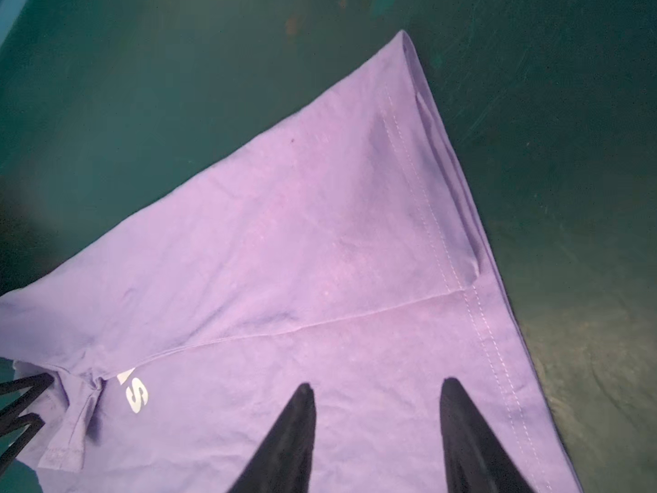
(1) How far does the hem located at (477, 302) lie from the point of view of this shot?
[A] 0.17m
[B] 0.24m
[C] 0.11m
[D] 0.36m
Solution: A
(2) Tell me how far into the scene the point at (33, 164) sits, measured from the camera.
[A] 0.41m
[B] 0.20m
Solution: A
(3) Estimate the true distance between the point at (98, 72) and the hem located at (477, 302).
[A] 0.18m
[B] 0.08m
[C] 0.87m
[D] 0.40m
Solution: D
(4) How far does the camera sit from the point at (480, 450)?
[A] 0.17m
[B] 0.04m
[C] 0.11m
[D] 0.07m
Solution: D
